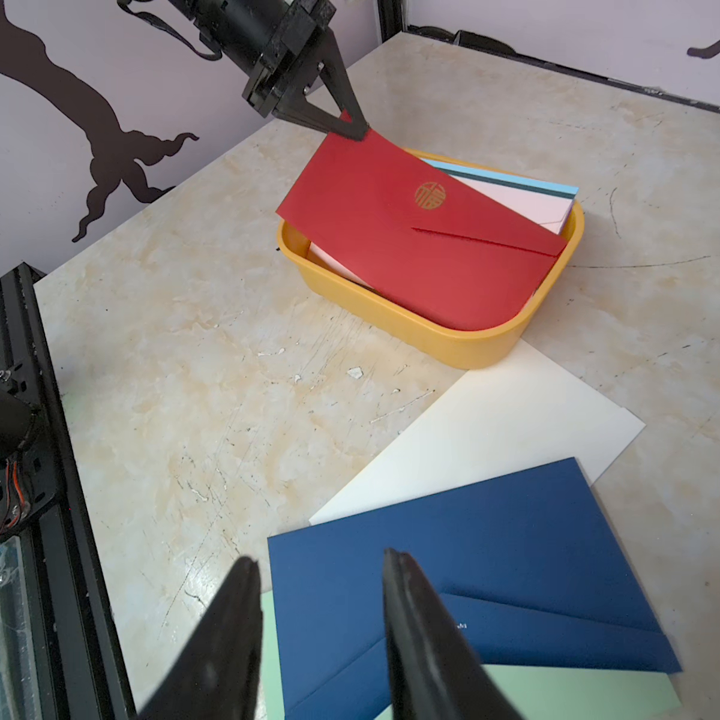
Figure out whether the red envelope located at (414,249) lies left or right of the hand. Right.
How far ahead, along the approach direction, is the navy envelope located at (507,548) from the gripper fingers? That'd be 11.8cm.
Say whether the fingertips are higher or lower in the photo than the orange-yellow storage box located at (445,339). The fingertips are lower in the photo.
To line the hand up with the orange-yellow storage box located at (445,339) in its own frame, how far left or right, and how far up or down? Move 8.8cm right and 4.0cm down.
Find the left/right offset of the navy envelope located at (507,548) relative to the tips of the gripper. 11.9cm right or so.
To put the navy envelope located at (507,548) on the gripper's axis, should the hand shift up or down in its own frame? Go down.
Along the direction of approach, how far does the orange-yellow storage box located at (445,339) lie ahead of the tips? Approximately 20.4cm.
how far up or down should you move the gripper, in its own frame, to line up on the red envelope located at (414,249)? Go 0.2cm up.
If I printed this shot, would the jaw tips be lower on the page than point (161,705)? No.
